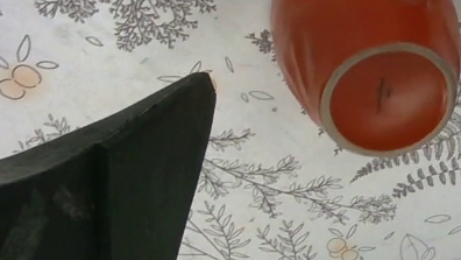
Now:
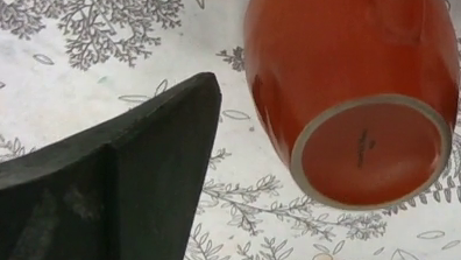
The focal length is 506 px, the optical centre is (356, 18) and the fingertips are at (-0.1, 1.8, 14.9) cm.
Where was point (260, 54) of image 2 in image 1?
[289, 25]
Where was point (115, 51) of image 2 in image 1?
[157, 34]
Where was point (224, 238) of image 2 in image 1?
[245, 220]
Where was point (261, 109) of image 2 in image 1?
[290, 72]
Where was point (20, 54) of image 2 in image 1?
[74, 36]
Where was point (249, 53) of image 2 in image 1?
[277, 29]
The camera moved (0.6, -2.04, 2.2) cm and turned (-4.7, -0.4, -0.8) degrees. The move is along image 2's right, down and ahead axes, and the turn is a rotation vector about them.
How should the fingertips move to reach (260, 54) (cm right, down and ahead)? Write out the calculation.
Match in image 1: (289, 25)
Lens distortion: small
Corrected for the turn = (289, 25) rotated by (4.7, 0.4, 0.8) degrees = (293, -17)
Parallax in y = -17 - 54 = -71 px
Pixels from centre = -17 - 18 = -35 px
Depth = (focal length · move down - pixels from centre · move ahead) / parallax = (506 · (-2.04) - (-35) · 2.2) / (-71) = (-1032.24 - (-77)) / (-71) = -955.24 / (-71) = 13.5 cm
Right of the camera = (x - centre x) · depth / focal length = (260 - 356) · 13.5 / 506 = -2.6 cm
Down from the camera = (y - centre y) · depth / focal length = (54 - 18) · 13.5 / 506 = 1.0 cm
From the fingertips = (right, down, depth) - fingertips = (-2.6, 1.0, 13.5) - (-0.1, 1.8, 14.9) = (-2.5, -0.8, -1.4) cm
If I closed now, would that point be between the fingertips? maybe
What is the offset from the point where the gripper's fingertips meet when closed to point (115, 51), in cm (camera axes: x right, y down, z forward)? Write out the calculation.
Match in image 1: (157, 34)
Lens distortion: small
Corrected for the turn = (157, 34) rotated by (4.7, 0.4, 0.8) degrees = (161, -10)
Parallax in y = -10 - 51 = -61 px
Pixels from centre = -10 - 18 = -28 px
Depth = (focal length · move down - pixels from centre · move ahead) / parallax = (506 · (-2.04) - (-28) · 2.2) / (-61) = (-1032.24 - (-61.6)) / (-61) = -970.64 / (-61) = 15.9 cm
Right of the camera = (x - centre x) · depth / focal length = (115 - 356) · 15.9 / 506 = -7.6 cm
Down from the camera = (y - centre y) · depth / focal length = (51 - 18) · 15.9 / 506 = 1.0 cm
From the fingertips = (right, down, depth) - fingertips = (-7.6, 1.0, 15.9) - (-0.1, 1.8, 14.9) = (-7.5, -0.8, 1.0) cm
If I closed now, would that point be between the fingertips? no
